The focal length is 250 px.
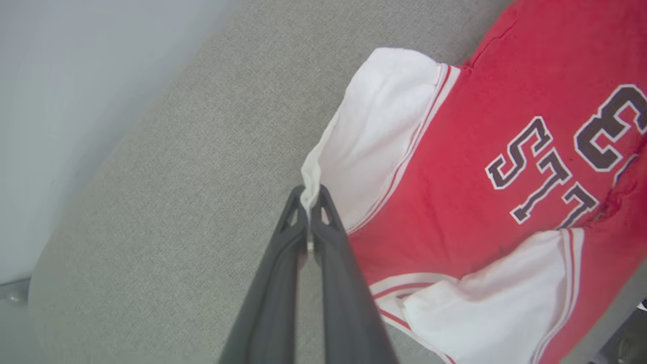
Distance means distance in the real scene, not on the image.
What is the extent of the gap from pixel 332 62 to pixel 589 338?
1.061 ft

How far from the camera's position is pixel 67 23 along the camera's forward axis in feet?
0.96

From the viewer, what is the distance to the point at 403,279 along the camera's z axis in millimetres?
201

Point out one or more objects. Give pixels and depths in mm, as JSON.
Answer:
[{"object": "pale wall", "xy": [60, 76], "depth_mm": 332}]

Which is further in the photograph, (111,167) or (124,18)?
(124,18)

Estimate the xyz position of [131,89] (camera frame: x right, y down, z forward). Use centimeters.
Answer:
(-31.9, -14.4, 40.6)

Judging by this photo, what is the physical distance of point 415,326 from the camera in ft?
0.59

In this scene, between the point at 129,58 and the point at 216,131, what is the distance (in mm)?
259

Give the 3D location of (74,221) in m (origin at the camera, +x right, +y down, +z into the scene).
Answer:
(-0.297, 0.056, 0.285)

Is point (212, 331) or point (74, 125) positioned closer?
point (212, 331)

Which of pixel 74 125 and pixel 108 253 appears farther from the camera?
pixel 74 125

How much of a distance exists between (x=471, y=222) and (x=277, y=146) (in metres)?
0.18

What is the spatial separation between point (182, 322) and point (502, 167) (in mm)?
325

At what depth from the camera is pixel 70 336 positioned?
0.27m

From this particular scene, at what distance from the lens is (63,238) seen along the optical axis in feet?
0.94

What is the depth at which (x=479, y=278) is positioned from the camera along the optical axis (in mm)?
187

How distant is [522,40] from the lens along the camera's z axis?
0.21m

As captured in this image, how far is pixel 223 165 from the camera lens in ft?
0.83
